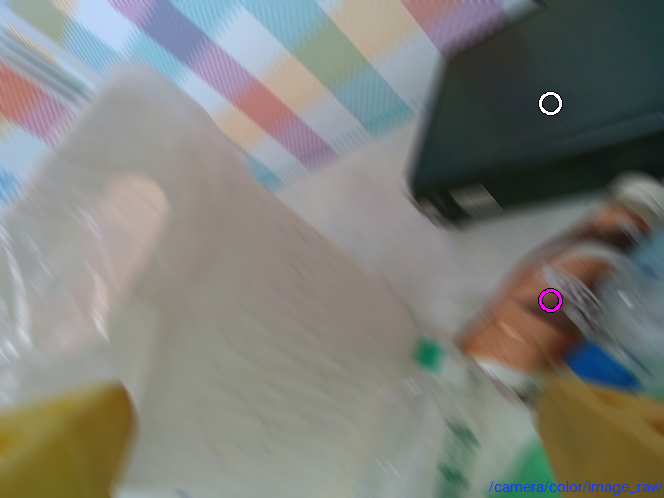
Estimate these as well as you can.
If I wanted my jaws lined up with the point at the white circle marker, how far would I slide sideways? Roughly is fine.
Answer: 163 mm right
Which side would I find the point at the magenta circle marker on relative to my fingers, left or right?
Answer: right
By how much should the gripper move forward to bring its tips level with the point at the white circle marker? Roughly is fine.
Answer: approx. 249 mm
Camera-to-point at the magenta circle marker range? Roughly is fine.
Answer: approx. 235 mm
